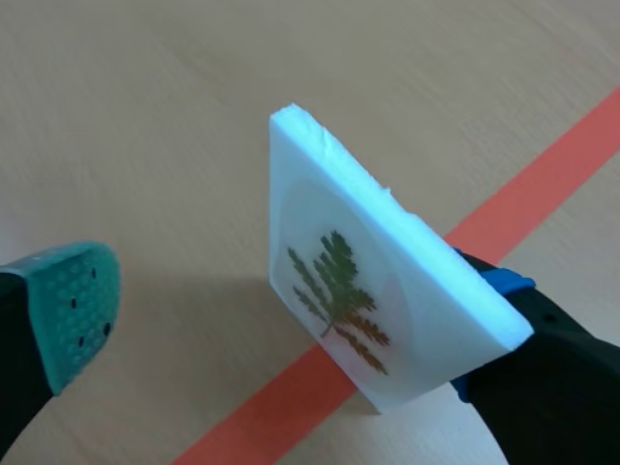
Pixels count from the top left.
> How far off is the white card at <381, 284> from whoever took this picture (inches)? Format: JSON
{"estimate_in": 3.5}
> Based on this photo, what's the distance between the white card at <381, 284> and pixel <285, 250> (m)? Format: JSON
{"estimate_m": 0.038}
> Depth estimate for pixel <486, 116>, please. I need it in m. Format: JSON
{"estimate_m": 0.208}
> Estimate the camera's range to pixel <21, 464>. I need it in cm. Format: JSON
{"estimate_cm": 13.8}
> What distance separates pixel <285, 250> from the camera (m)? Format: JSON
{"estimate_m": 0.120}
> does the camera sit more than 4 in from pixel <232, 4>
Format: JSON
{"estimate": true}
